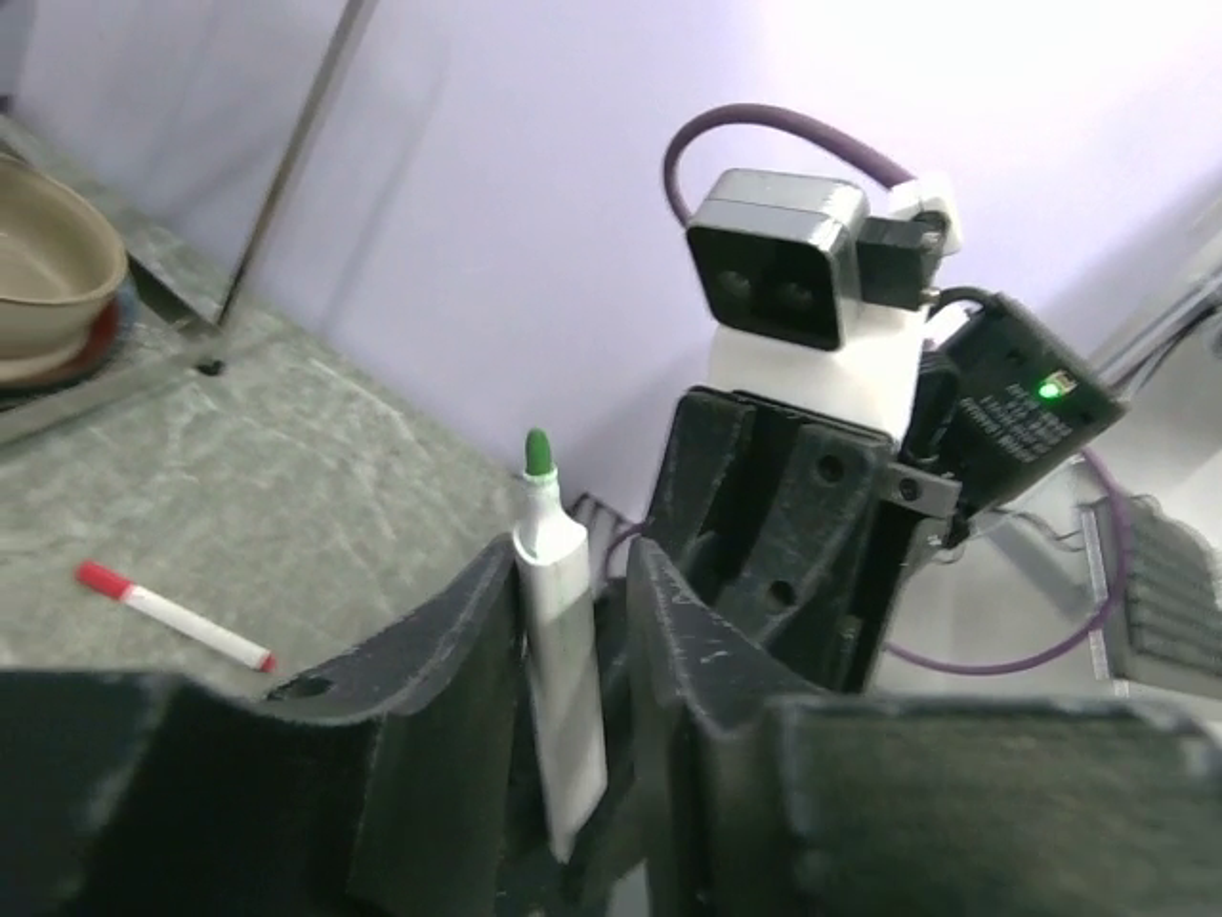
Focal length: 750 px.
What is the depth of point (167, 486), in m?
0.518
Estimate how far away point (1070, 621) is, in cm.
81.3
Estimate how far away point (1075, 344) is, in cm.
70.7
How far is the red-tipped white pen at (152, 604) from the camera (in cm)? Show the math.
Actual size ≈ 12.5 cm
Edges: (78, 567), (274, 666)
Apparent size = √((274 - 78)² + (666 - 567)²) = 220 px
Depth = focal length × actual size / apparent size = 750 × 12.5 / 220 = 42.6 cm
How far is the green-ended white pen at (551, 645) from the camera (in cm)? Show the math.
Actual size ≈ 1.2 cm
Edges: (528, 647), (593, 642)
Apparent size = √((593 - 528)² + (647 - 642)²) = 65 px
Depth = focal length × actual size / apparent size = 750 × 1.2 / 65 = 13.8 cm
